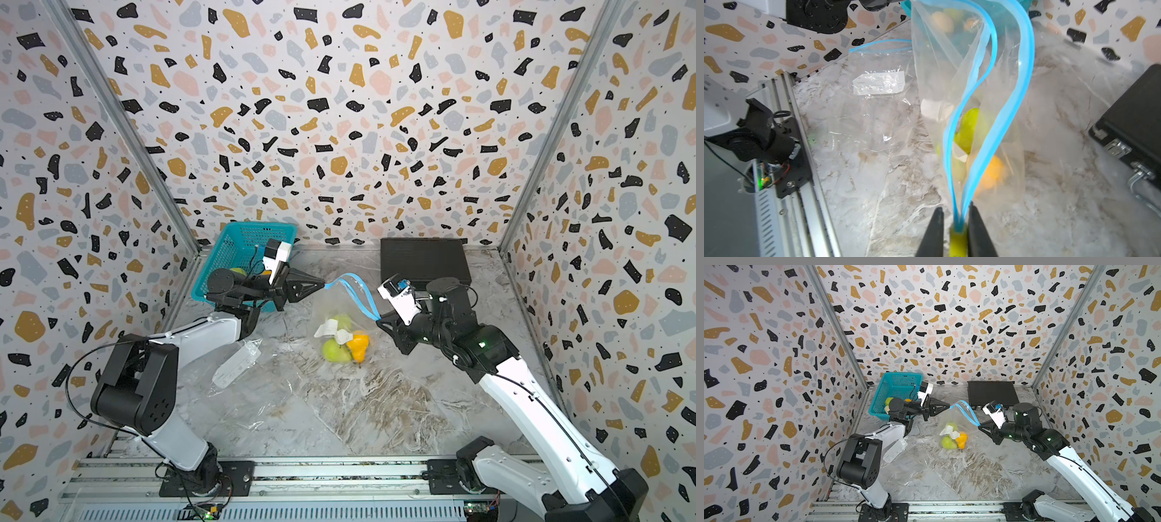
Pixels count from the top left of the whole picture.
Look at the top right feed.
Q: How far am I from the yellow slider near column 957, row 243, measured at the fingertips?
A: 0.012 meters.
